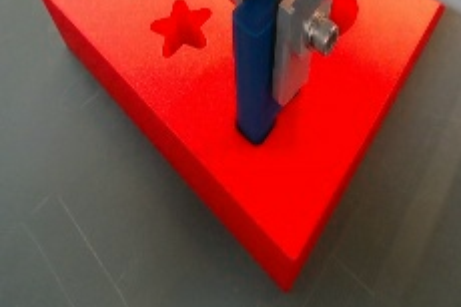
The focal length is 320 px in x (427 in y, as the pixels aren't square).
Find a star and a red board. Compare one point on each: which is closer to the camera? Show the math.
Star: pixel (185, 25), depth ≈ 20.8 cm
Red board: pixel (277, 197), depth ≈ 14.5 cm
Compare the depths: 14.5 < 20.8
Answer: red board
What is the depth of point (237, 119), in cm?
15.8
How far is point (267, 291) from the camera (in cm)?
17.4
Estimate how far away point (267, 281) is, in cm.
17.7
